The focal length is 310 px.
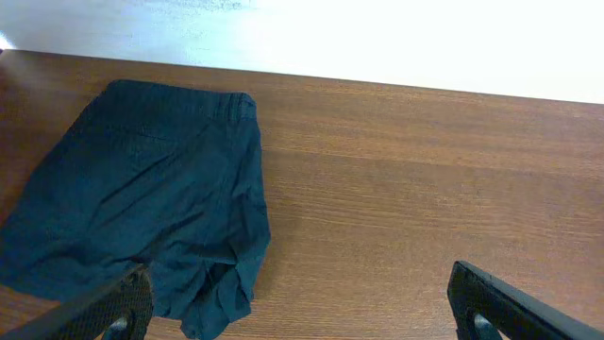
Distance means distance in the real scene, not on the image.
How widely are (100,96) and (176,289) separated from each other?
30.1cm

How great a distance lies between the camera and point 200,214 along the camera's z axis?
1.199 ft

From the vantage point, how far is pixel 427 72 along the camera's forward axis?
1.642 ft

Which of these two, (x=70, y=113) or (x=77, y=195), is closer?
(x=77, y=195)

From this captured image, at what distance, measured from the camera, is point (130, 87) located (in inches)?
17.48

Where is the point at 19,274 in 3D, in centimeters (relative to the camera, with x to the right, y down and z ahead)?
(-32.1, 11.7, 34.3)

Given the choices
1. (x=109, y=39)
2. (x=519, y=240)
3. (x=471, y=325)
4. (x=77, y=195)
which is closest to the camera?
(x=471, y=325)

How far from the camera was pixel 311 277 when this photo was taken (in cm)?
38.7

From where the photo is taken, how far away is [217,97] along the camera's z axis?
1.469ft

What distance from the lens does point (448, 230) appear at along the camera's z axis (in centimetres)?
42.3

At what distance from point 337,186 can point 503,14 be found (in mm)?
317

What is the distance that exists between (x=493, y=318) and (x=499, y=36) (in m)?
0.481

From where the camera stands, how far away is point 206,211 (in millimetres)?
369

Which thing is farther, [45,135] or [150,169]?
[45,135]

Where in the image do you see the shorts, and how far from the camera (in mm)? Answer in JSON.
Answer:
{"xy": [142, 217], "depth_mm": 361}

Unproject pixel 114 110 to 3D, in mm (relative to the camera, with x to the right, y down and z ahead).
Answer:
(-263, -83, 424)

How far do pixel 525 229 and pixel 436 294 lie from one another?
0.169 metres

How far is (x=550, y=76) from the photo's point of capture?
49.0 cm
